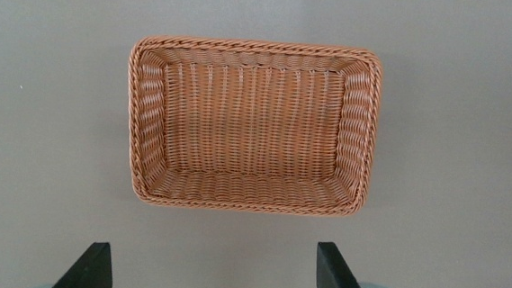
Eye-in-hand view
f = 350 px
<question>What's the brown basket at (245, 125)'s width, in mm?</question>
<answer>~240 mm</answer>
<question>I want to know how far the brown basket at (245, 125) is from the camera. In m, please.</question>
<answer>~0.542 m</answer>
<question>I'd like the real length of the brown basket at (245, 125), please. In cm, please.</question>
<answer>~34.0 cm</answer>
